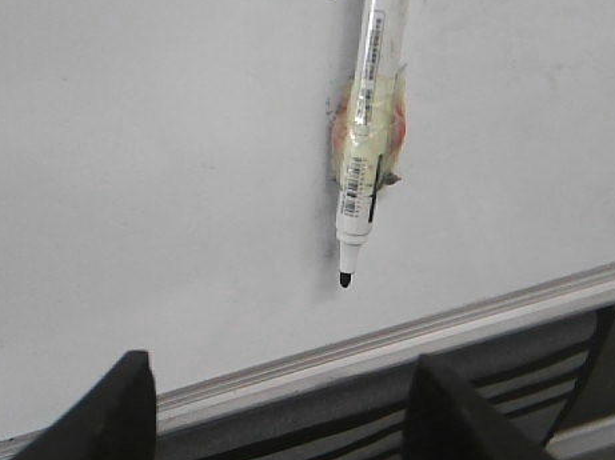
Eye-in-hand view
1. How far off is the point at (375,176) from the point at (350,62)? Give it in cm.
Estimated: 4.7 cm.
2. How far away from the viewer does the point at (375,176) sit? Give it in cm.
Close to 24.9 cm.
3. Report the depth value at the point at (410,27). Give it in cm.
25.5 cm from the camera.
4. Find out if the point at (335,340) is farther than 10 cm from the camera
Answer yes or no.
yes
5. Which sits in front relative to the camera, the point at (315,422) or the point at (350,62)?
Going with the point at (350,62).
